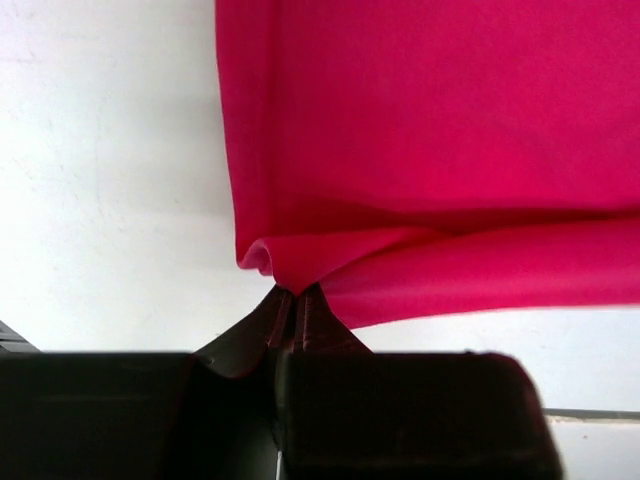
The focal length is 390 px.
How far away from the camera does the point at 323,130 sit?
0.137 meters

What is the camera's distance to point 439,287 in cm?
16.8

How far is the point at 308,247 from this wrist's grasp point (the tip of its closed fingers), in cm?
1.8

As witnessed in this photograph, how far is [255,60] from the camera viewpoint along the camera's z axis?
0.118 meters

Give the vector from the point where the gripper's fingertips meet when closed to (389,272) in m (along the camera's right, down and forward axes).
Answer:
(0.037, -0.005, 0.014)

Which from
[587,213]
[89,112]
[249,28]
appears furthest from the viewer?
[587,213]

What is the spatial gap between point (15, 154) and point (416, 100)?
0.155 meters

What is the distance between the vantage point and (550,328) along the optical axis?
0.803 feet

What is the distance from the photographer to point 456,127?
0.437ft

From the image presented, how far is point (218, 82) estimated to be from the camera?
0.413 feet

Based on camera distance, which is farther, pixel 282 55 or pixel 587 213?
pixel 587 213

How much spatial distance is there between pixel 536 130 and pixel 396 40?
58mm

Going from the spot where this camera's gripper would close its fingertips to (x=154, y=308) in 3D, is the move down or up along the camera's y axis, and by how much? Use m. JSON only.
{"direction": "down", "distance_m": 0.025}

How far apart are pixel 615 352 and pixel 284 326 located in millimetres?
280

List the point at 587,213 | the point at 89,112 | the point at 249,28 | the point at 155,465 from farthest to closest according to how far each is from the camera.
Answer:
the point at 587,213 → the point at 89,112 → the point at 249,28 → the point at 155,465

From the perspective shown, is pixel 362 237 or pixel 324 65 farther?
pixel 362 237

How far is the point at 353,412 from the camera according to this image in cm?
3.1

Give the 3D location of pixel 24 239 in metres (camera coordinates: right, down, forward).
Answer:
(-0.148, -0.002, 0.199)

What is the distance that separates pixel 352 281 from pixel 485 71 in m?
0.089

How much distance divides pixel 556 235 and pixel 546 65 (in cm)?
7.5

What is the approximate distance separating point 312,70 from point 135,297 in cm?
18.3

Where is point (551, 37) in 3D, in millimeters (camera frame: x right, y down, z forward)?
(67, -58, 110)

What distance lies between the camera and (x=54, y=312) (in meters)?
0.262

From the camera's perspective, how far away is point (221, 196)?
168mm

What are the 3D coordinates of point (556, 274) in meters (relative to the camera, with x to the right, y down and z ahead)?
(0.104, 0.013, 0.166)

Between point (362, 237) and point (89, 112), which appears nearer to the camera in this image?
point (89, 112)

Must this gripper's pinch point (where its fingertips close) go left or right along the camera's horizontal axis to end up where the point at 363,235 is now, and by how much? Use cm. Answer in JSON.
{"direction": "right", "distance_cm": 2.7}
